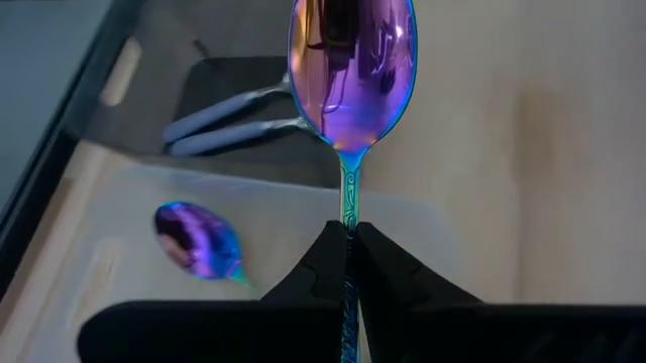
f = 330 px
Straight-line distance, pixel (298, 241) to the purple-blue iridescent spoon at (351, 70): 6.2 inches.
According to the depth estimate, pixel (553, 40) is 9.9 inches from the camera.
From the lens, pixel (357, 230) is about 3.9 inches away.
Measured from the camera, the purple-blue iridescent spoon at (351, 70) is 3.9 inches away.
